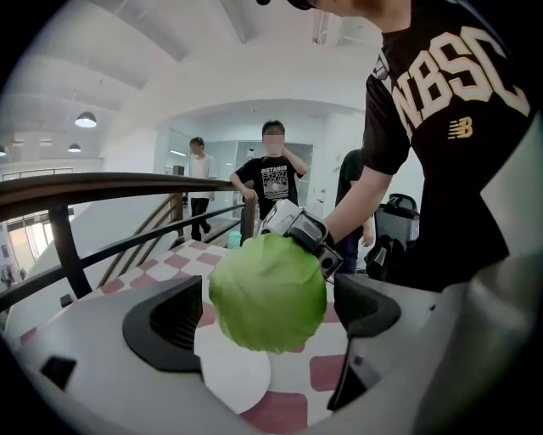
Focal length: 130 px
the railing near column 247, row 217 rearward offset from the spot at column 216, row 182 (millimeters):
634
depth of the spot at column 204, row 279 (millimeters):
313
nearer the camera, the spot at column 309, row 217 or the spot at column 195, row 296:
spot at column 195, row 296
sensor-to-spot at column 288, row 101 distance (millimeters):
1349
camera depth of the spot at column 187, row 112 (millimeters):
1612
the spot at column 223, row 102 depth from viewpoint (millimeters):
1472
